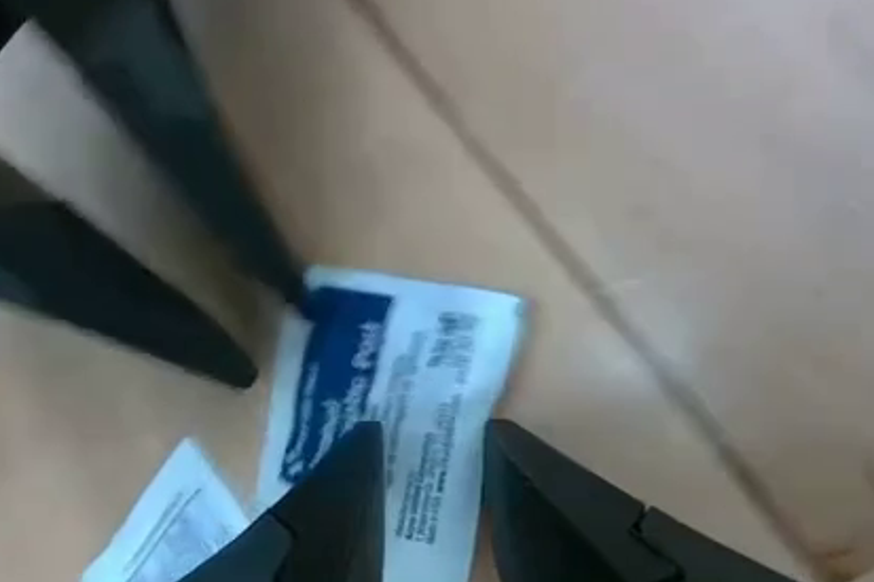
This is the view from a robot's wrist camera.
Operator: What's the fingertip-to-target distance if the target is the white packet at 398,358 (centimetres)?
Robot: 1.8 centimetres
